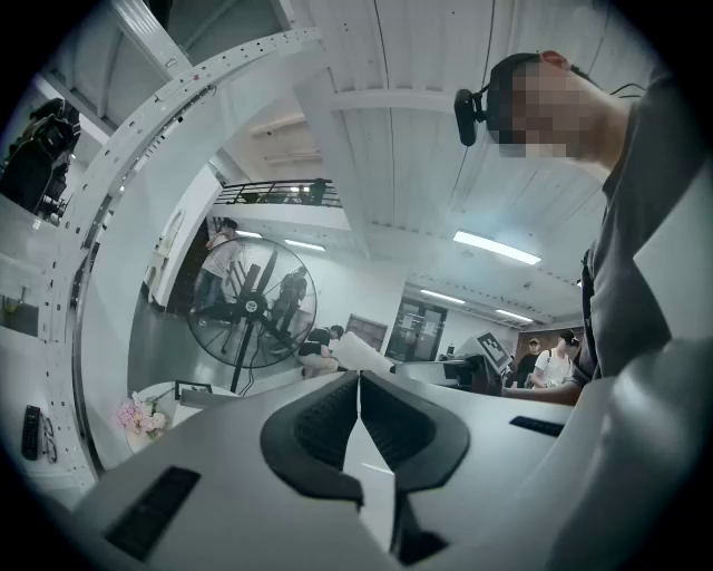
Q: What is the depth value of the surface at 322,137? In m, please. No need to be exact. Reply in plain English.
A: Roughly 1.3 meters from the viewpoint.
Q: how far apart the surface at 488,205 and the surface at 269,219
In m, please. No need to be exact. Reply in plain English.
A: Roughly 4.0 meters in a straight line.
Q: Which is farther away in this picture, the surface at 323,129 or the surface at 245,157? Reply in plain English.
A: The surface at 245,157 is the farther one.
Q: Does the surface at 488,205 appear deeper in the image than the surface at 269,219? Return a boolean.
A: false
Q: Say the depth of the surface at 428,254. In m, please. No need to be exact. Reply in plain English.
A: 3.2 meters.
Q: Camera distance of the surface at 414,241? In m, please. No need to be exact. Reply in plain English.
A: Somewhere near 2.9 meters.
